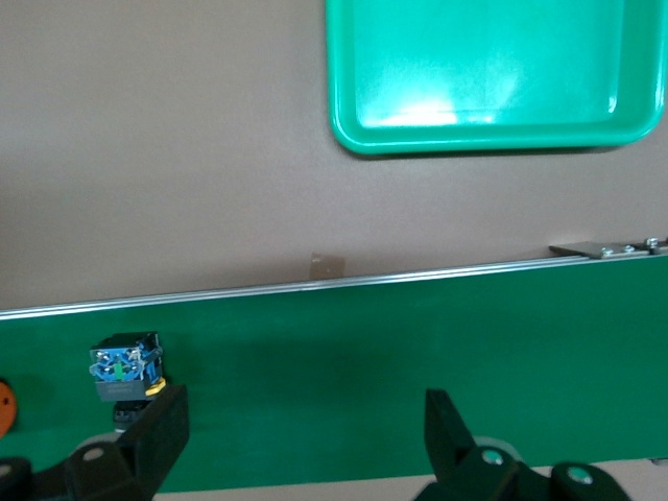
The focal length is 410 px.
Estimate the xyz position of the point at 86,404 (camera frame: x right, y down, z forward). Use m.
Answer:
(-0.187, 0.114, 0.298)

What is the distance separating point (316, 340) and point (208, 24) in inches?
10.53

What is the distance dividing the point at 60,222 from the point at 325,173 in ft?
0.779

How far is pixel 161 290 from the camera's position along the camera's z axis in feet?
1.170

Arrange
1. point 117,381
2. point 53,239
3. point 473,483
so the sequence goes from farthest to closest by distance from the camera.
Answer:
point 53,239, point 117,381, point 473,483

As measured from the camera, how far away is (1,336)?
0.292 meters

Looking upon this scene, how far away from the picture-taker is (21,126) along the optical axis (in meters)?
0.342

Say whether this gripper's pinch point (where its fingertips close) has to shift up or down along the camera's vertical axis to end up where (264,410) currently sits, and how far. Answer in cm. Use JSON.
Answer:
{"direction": "down", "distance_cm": 5.6}

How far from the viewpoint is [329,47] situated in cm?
30.5

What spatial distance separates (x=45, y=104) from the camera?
1.111 feet

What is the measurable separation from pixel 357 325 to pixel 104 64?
0.298 m

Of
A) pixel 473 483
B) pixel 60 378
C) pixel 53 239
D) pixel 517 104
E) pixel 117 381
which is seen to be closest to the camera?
pixel 473 483

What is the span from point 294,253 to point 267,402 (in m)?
0.123

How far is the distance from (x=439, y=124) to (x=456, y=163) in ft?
0.113

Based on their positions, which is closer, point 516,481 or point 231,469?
point 516,481

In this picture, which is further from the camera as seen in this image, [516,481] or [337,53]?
[337,53]

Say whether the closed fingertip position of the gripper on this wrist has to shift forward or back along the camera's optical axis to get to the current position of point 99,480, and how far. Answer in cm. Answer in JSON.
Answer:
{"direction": "back", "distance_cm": 6.8}

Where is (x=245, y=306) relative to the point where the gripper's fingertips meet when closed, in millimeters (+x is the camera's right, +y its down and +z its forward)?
(-53, -22, 120)

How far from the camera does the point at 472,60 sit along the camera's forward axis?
323 millimetres

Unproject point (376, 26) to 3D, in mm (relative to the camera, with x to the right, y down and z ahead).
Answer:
(32, -181, 322)

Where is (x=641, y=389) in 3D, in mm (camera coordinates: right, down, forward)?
(216, 98, 284)

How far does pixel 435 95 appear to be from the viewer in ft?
1.074

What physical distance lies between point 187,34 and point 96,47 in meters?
0.077

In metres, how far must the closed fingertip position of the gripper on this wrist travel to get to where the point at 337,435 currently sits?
0.151

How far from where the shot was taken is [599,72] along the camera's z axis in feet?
1.055

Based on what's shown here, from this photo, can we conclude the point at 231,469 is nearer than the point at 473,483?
No

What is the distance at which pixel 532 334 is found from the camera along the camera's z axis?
280mm
